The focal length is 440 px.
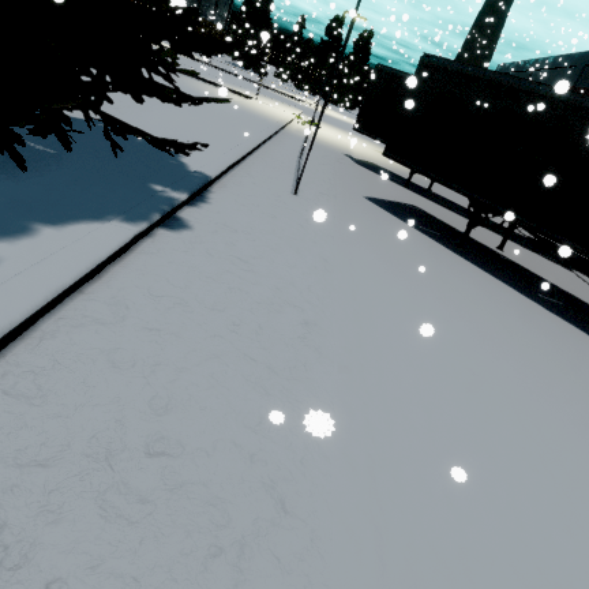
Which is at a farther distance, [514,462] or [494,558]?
[514,462]

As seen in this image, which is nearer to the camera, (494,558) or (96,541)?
(96,541)

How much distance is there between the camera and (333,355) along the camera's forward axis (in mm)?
4732

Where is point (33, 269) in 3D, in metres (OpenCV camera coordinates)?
(-2.18, -0.23, 3.91)

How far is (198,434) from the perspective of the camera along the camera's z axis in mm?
3149

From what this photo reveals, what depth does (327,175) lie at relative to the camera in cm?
1345

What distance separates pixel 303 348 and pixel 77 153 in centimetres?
505

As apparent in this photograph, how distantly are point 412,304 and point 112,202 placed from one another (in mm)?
4484

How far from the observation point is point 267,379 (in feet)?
12.8

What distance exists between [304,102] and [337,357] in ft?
153

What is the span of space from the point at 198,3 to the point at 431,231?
77004mm

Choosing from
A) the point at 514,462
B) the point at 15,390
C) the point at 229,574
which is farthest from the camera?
the point at 514,462

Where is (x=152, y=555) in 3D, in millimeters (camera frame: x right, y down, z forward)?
(-710, 1322, 2389)

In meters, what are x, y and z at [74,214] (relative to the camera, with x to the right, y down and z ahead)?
(-2.44, -0.91, 5.12)

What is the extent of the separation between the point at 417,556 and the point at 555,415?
324 centimetres

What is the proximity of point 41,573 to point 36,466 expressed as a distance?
0.60 metres

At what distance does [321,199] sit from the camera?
10.4 m

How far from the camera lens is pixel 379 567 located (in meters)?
2.80

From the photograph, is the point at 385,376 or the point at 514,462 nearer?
the point at 514,462

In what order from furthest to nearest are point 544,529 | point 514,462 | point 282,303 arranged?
point 282,303 → point 514,462 → point 544,529

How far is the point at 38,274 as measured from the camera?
3871 millimetres

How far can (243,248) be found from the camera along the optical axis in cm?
621

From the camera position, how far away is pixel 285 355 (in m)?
4.30
